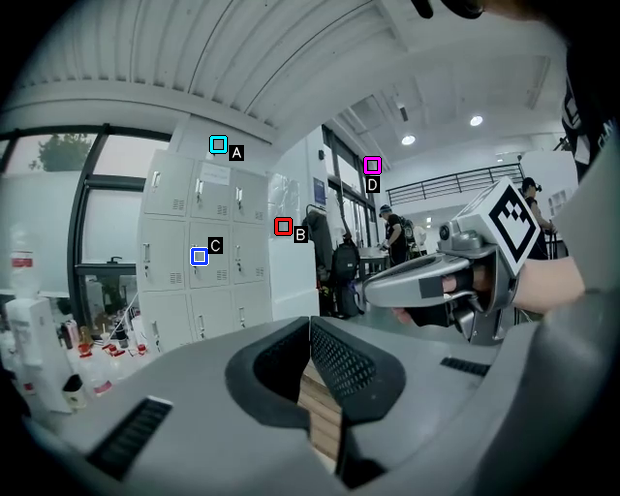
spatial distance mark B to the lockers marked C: 0.79 m
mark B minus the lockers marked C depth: 0.59 m
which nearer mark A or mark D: mark A
